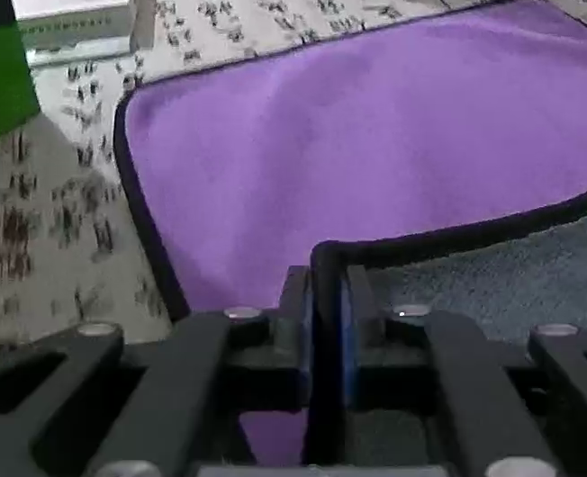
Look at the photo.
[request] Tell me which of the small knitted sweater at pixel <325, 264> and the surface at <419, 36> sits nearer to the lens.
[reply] Not visible.
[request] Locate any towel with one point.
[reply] <403, 112>
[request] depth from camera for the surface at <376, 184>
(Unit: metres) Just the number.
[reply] 0.274
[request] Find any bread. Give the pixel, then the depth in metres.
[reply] Not in view.
